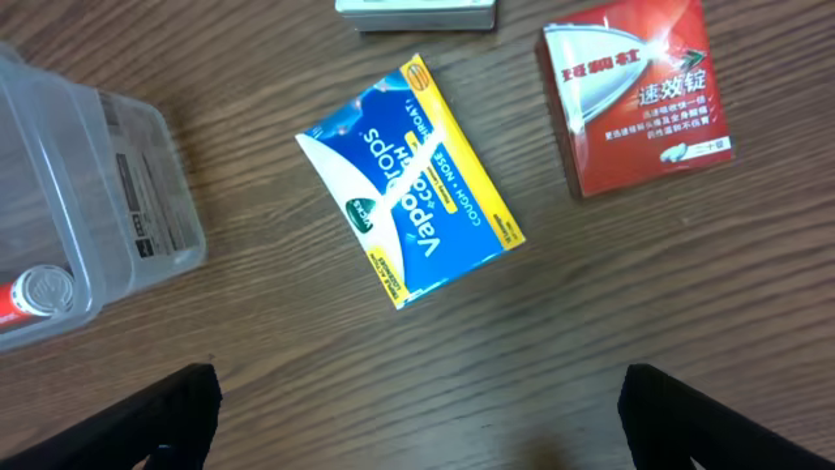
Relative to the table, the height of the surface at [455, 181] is 3.1 centimeters.
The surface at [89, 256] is 9.9 centimeters above the table.
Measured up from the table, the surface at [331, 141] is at 3.1 centimeters.
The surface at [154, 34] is 0.0 centimeters above the table.
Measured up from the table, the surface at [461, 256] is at 2.9 centimeters.
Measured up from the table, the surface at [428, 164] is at 3.2 centimeters.
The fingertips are 16.6 centimeters off the table.
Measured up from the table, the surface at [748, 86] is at 0.0 centimeters.
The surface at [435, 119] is 3.2 centimeters above the table.
